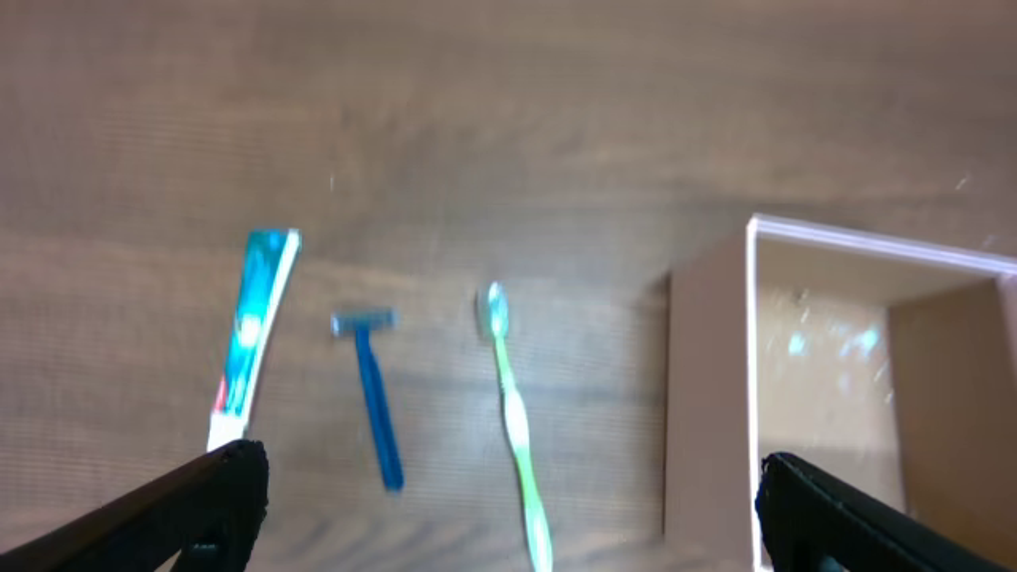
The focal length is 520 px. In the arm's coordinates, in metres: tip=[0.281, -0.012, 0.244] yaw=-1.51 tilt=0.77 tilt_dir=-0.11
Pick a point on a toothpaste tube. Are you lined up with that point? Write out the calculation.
Toothpaste tube: pixel (274, 245)
Spot straight below the gripper: (444, 453)
Offset right in the picture ≈ -0.119 m
Offset up in the picture ≈ 0.130 m
Picture right, in the arm's axes = (cos(yaw), sin(yaw)) = (cos(-1.51), sin(-1.51)) = (0.061, -0.998)
Picture up, in the arm's axes = (-sin(yaw), cos(yaw)) = (0.998, 0.061)
Move = offset right × picture right + offset up × picture up = -0.119 × (0.061, -0.998) + 0.130 × (0.998, 0.061) = (0.122, 0.127) m
Target = tip + move = (0.281, -0.012) + (0.122, 0.127) = (0.403, 0.115) m
Distance to move = √(0.122² + 0.127²) = 0.176 m
Lined up (within 0.02 m)? 0.176 ≥ 0.02, so no
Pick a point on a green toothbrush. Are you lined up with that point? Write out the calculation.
Green toothbrush: pixel (493, 302)
Spot straight below the gripper: (444, 453)
Offset right in the picture ≈ 0.027 m
Offset up in the picture ≈ 0.097 m
Picture right, in the arm's axes = (cos(yaw), sin(yaw)) = (cos(-1.51), sin(-1.51)) = (0.061, -0.998)
Picture up, in the arm's axes = (-sin(yaw), cos(yaw)) = (0.998, 0.061)
Move = offset right × picture right + offset up × picture up = 0.027 × (0.061, -0.998) + 0.097 × (0.998, 0.061) = (0.098, -0.021) m
Target = tip + move = (0.281, -0.012) + (0.098, -0.021) = (0.379, -0.033) m
Distance to move = √(0.098² + (-0.021)²) = 0.100 m
Lined up (within 0.02 m)? 0.100 ≥ 0.02, so no
